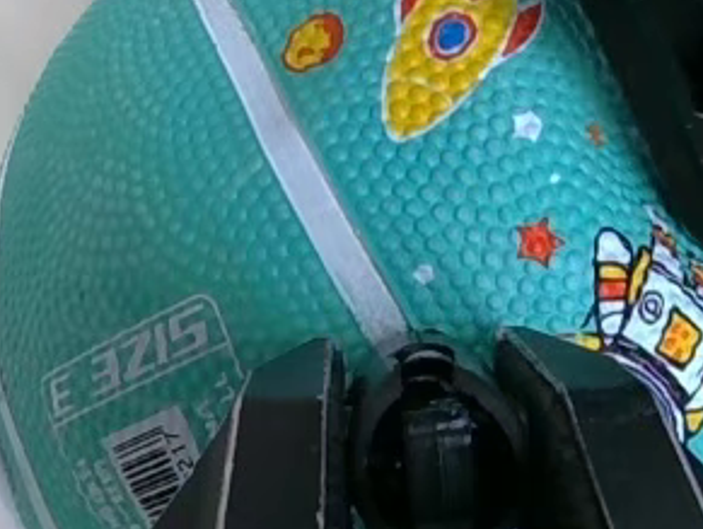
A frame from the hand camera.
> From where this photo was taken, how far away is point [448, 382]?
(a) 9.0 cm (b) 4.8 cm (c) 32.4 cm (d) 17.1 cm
a
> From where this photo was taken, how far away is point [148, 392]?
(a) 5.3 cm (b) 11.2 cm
b
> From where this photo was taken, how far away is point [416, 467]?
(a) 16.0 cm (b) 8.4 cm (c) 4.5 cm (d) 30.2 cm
b
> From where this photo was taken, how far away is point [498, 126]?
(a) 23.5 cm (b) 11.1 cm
b
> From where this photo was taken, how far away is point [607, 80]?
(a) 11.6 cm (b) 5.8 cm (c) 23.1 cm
a
